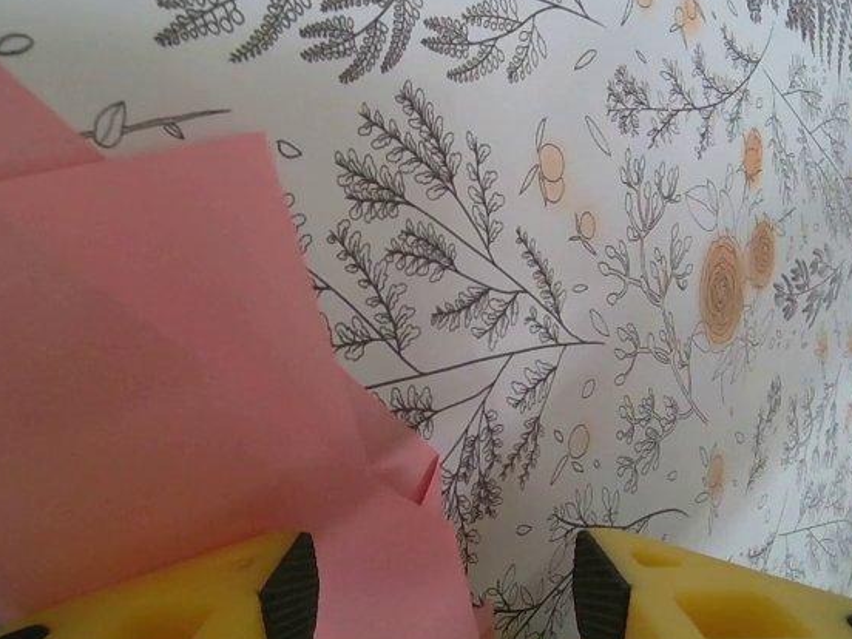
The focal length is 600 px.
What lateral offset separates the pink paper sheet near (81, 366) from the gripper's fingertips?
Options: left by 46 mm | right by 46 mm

left by 46 mm

